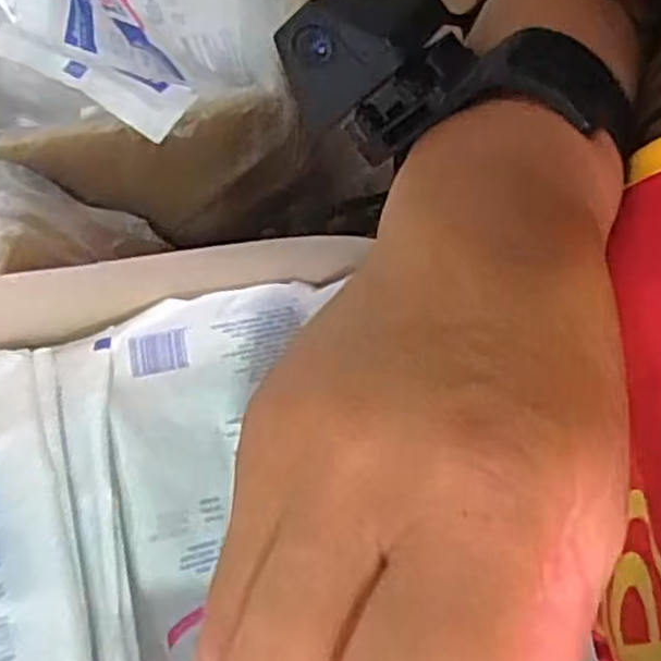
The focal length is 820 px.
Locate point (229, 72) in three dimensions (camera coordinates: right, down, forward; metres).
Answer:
(-0.074, -0.191, 0.591)

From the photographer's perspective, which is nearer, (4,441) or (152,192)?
(4,441)

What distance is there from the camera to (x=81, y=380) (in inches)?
14.93

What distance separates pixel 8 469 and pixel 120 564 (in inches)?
2.42

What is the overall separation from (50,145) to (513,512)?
47.8 cm

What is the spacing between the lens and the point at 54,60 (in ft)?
1.651

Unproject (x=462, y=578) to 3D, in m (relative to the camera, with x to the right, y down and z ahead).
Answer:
(0.019, 0.034, 0.124)

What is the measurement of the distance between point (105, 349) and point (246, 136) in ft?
0.680

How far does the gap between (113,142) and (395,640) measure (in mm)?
460

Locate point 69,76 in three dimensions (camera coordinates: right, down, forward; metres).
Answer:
(-0.159, -0.158, 0.505)

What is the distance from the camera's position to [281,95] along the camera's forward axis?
0.506 metres

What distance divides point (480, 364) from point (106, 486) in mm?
253

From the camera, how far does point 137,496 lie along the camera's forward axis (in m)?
0.365

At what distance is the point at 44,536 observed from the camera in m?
0.355

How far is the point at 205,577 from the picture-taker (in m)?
0.361

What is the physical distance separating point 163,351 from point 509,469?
27.9 cm

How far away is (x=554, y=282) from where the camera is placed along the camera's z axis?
0.166 metres

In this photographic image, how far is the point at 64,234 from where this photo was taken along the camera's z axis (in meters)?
0.533

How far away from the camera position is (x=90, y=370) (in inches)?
14.90
